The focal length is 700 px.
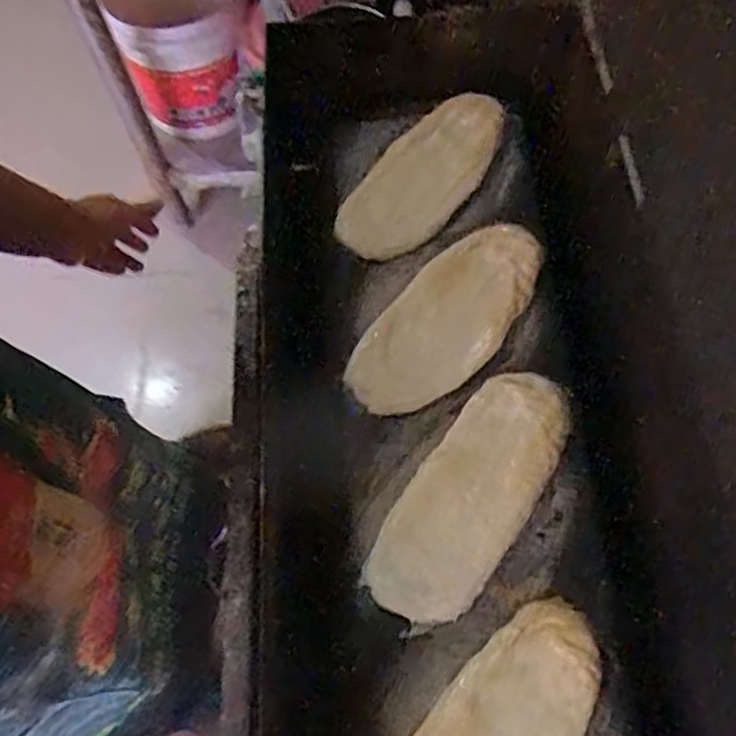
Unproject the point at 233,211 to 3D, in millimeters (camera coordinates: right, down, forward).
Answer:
(-283, -330, 1462)

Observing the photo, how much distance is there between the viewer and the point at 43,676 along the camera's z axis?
456mm

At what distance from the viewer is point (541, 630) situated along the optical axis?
445 mm

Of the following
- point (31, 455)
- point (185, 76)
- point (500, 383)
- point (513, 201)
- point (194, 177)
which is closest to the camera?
point (31, 455)

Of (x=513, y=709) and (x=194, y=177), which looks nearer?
(x=513, y=709)

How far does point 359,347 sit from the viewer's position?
1.780ft

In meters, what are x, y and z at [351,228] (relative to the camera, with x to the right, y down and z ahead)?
(-0.014, -0.121, 0.603)

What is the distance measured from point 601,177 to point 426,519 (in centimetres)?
30.0

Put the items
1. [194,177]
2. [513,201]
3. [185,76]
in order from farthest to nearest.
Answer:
1. [194,177]
2. [185,76]
3. [513,201]

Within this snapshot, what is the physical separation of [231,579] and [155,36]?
0.95 metres

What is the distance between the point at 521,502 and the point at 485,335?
0.13 metres

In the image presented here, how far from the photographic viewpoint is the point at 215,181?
4.715ft

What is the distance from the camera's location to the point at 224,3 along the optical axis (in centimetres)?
118.0

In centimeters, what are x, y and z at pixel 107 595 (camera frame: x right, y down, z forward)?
(-20.1, 17.6, 53.9)

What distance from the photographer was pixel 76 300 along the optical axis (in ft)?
4.80

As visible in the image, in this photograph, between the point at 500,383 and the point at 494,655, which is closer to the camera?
the point at 494,655

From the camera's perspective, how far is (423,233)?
0.60 meters

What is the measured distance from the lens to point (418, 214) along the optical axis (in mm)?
611

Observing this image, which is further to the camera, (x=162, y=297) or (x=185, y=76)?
(x=162, y=297)

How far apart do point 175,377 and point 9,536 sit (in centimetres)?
114.8

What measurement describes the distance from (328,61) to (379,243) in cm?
19.0

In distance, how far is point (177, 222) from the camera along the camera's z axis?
1.49 m

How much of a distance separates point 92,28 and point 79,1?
5.6 cm
